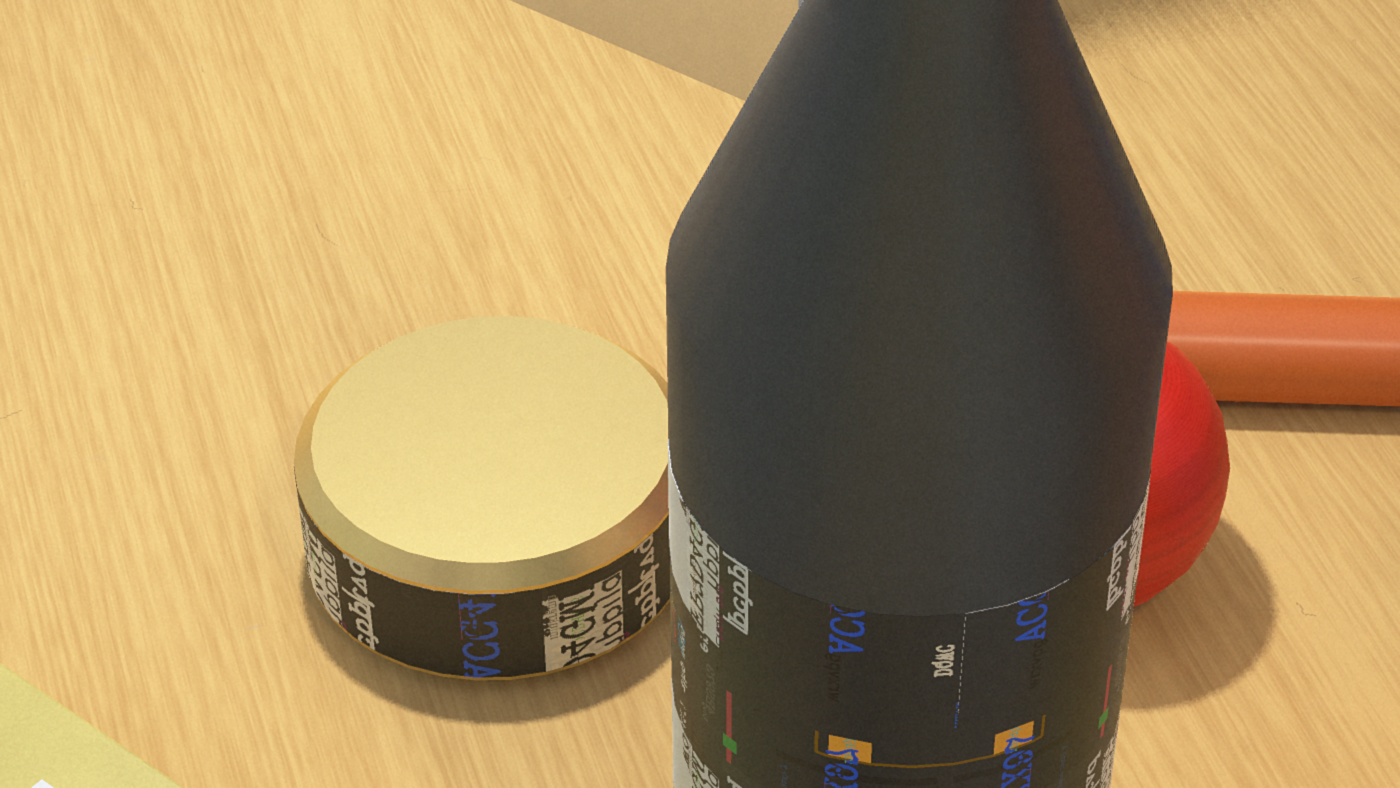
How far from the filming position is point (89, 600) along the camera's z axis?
67.3cm

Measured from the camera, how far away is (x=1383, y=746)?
25.19 inches

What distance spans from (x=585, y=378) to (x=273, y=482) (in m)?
0.080

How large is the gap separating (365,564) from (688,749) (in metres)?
0.140

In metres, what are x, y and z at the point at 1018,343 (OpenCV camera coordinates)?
(0.045, -0.007, 0.435)

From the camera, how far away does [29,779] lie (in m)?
0.585

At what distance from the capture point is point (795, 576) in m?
0.463

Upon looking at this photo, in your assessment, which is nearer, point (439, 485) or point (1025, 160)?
point (1025, 160)

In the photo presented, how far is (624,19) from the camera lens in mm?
815

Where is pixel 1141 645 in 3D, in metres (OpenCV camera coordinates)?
(0.094, 0.054, 0.661)

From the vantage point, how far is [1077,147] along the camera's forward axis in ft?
1.423

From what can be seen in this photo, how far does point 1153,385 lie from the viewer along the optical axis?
0.460 m

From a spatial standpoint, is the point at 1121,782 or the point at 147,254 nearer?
the point at 1121,782

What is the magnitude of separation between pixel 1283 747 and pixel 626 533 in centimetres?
14.3

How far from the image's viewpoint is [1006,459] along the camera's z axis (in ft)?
1.450

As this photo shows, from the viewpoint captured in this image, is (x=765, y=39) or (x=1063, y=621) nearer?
(x=1063, y=621)

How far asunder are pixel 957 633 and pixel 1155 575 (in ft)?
0.604
